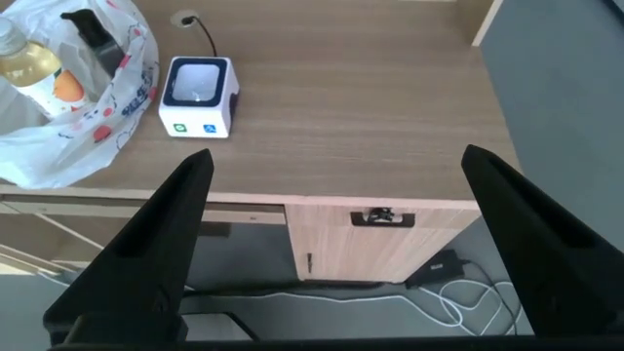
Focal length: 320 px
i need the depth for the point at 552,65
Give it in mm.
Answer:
1658 mm
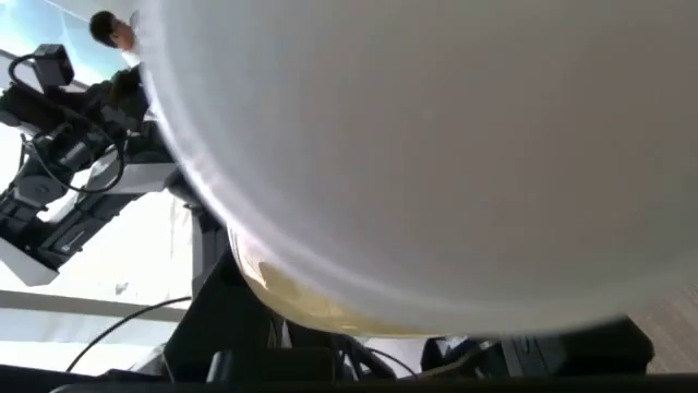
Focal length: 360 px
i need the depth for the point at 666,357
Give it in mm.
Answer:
253 mm
